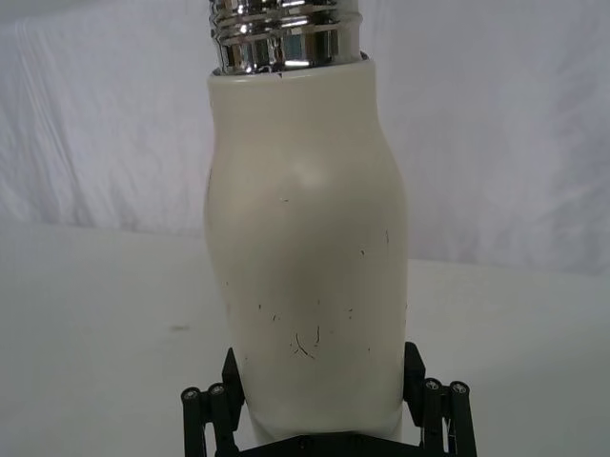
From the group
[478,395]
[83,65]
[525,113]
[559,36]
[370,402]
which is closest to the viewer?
[370,402]

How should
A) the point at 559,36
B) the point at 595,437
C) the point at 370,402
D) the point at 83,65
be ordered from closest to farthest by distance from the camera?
1. the point at 370,402
2. the point at 595,437
3. the point at 559,36
4. the point at 83,65

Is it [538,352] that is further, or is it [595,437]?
[538,352]

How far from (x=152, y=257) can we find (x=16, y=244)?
0.299m

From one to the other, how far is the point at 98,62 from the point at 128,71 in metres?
0.054

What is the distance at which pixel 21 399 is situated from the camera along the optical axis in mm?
298

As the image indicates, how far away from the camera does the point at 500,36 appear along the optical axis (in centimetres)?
34.3

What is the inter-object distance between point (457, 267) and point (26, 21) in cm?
68.4

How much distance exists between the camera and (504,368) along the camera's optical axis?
0.265 m

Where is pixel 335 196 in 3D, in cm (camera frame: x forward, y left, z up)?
(10.2, -0.7, 1.0)

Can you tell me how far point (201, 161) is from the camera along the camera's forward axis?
1.752ft

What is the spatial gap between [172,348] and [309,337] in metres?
0.251

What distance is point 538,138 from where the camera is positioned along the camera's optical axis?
369 millimetres

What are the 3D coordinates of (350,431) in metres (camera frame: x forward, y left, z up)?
(0.139, -0.015, -0.073)

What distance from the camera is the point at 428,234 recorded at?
1.497 ft

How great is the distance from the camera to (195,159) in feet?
1.760

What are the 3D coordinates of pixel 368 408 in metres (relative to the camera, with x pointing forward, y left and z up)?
(0.138, -0.022, -0.065)

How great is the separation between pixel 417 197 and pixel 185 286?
0.940 feet

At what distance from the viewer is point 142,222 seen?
63.5 centimetres

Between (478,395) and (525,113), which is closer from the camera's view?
(478,395)

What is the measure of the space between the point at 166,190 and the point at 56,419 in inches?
14.70

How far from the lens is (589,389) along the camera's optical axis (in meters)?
0.241

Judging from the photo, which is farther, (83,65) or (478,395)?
(83,65)
